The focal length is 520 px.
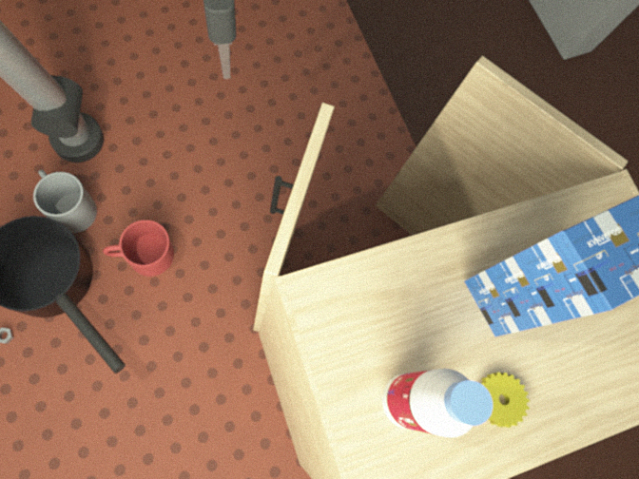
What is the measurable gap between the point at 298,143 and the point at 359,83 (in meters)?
0.21

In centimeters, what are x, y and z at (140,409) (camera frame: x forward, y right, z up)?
(90.8, -32.2, -30.5)

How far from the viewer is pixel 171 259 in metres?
0.98

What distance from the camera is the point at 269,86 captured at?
3.731 ft

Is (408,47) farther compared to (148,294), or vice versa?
(408,47)

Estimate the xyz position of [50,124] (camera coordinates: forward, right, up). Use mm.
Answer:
(887, -476, 205)

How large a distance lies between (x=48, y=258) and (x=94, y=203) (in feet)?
0.44

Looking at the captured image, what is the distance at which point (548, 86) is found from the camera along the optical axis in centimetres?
225.2

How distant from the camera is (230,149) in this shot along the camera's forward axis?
3.542ft

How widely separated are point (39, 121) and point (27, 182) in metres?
0.18

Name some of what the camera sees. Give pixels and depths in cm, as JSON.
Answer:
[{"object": "box", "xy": [588, 266], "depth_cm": 37.6}, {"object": "mug", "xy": [145, 248], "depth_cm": 98.9}]

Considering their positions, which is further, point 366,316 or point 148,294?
point 148,294

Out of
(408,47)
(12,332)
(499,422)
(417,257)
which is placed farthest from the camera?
(408,47)

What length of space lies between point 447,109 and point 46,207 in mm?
734

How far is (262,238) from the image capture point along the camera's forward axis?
1.03 metres

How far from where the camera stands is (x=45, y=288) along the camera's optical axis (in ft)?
3.08

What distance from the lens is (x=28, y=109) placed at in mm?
1040

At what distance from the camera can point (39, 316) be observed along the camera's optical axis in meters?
0.92
